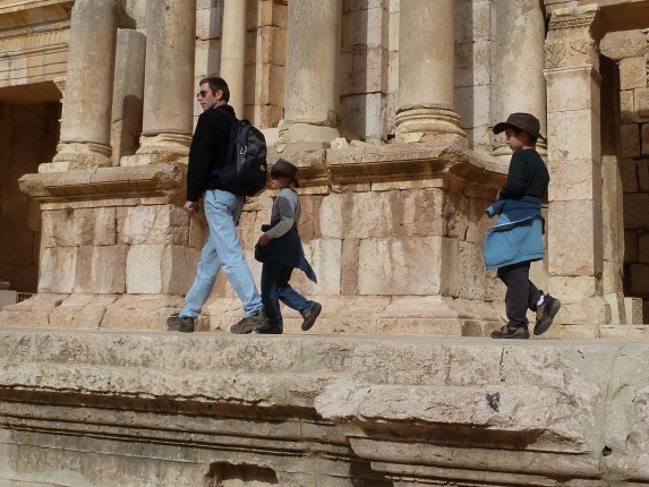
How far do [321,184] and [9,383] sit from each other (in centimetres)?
473

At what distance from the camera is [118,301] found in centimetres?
950

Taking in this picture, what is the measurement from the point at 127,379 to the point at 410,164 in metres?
4.59

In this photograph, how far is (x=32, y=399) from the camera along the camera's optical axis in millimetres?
4417

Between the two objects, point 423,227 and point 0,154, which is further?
point 0,154

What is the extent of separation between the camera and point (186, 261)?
9.61 meters

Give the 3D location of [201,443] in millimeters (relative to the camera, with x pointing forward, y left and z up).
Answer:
(3937, 538, -875)

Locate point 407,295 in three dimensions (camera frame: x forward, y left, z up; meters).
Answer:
(8.05, -0.76, -0.47)

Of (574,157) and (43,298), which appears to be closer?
(574,157)

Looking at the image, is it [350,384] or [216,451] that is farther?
[216,451]

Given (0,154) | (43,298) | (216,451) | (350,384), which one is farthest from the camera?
(0,154)

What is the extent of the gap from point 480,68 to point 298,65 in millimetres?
2043

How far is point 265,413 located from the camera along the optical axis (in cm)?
369

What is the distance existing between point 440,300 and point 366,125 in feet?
10.8

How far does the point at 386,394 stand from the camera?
3.09 metres

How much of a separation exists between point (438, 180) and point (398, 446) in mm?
5129

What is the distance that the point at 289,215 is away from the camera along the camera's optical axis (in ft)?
20.0

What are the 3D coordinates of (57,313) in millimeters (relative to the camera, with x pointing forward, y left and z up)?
(9724, 2874, -746)

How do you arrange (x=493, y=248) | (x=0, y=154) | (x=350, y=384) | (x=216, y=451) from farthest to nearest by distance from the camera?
1. (x=0, y=154)
2. (x=493, y=248)
3. (x=216, y=451)
4. (x=350, y=384)

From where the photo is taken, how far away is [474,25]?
9794 millimetres

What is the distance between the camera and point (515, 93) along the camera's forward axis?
29.6 ft

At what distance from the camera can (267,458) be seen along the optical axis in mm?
3775

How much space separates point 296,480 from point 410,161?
474 cm
